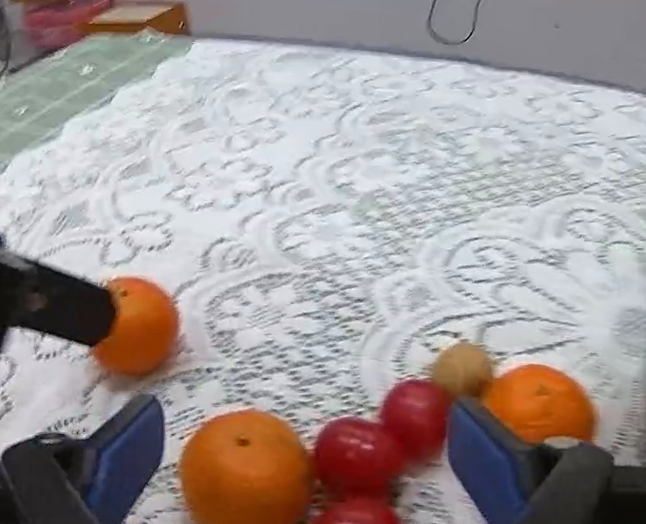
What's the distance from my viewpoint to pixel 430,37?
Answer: Maybe 170.6 centimetres.
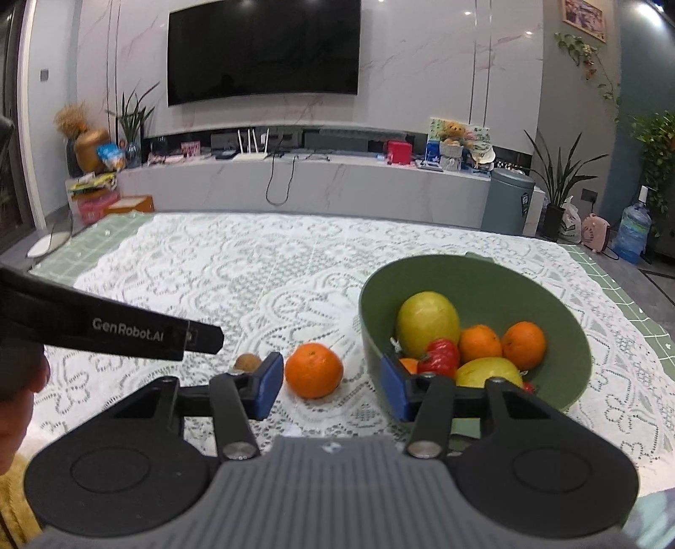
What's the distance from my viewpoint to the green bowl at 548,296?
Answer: Maybe 24.8 centimetres.
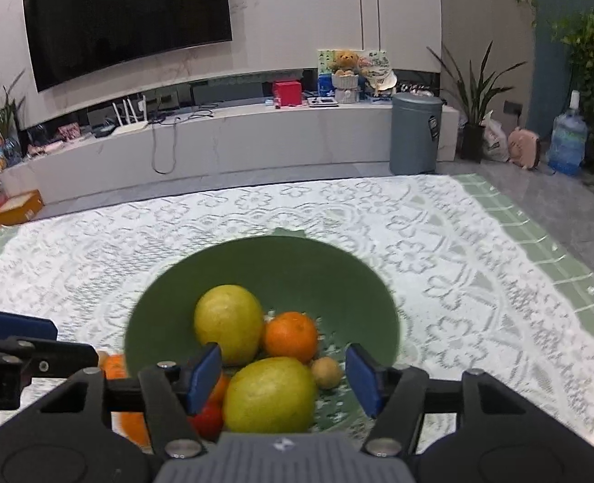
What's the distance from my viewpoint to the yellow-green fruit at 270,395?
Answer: Maybe 19.4 centimetres.
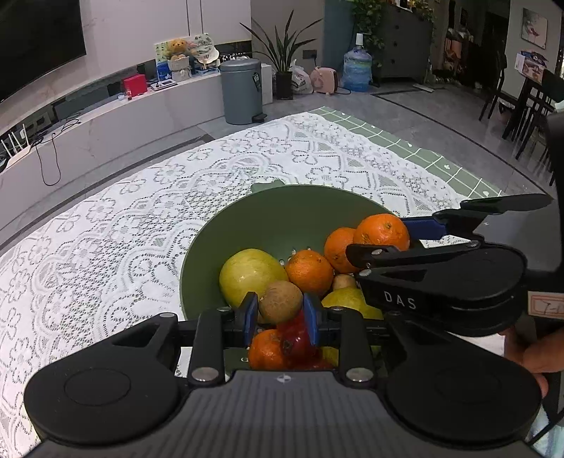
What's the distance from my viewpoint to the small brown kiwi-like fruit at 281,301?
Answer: Maybe 14.4 centimetres.
